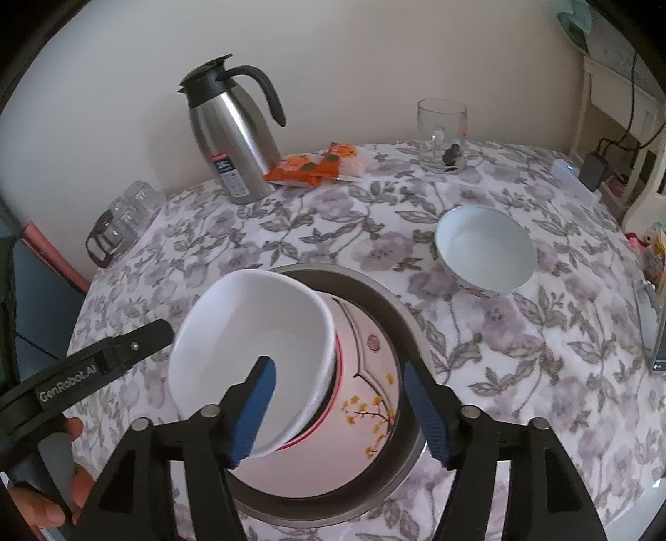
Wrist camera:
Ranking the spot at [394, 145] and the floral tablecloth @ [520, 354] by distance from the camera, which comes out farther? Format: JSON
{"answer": "spot at [394, 145]"}
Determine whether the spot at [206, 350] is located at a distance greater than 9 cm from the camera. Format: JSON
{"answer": true}
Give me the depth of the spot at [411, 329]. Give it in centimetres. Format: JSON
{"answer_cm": 19.1}
